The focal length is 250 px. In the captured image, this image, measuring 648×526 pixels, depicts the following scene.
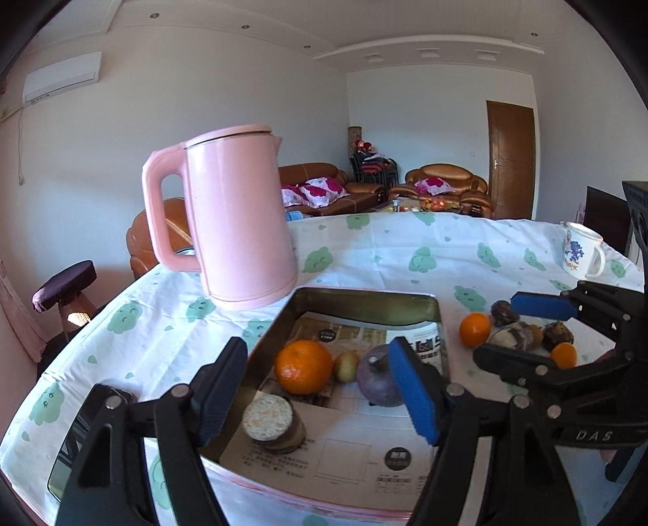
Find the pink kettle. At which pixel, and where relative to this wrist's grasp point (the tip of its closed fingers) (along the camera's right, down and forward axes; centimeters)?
[239, 218], offset (-9.2, -10.4, 14.8)

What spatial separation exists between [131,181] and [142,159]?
0.777 feet

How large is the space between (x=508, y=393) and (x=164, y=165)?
16.74 inches

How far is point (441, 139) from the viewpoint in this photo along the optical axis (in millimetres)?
3330

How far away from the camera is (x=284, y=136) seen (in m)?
2.967

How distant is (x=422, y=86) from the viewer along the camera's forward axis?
3040 mm

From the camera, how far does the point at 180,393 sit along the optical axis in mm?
70

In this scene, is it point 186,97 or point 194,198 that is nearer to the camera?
point 194,198

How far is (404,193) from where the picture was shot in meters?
3.218

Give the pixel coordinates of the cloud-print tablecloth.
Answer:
[405, 259]

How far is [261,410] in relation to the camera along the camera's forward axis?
14.0 cm

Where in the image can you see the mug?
(581, 252)

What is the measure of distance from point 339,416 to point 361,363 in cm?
4.6

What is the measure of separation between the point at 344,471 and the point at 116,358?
0.276 m

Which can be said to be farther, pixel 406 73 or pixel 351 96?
pixel 351 96

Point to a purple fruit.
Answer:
[376,380]

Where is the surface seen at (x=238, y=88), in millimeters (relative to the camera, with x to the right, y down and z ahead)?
(-924, -2223, 2188)

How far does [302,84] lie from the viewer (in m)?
2.926

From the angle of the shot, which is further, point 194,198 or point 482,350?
point 194,198

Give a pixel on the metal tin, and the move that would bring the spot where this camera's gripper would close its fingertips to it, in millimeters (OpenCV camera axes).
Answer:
[357,302], offset (42, -8, 125)

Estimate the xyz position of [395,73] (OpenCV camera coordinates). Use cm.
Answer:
(140.0, -366.1, 315.6)

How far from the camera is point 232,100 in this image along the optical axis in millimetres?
2190

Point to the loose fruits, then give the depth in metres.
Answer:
[522, 333], 0.167 metres
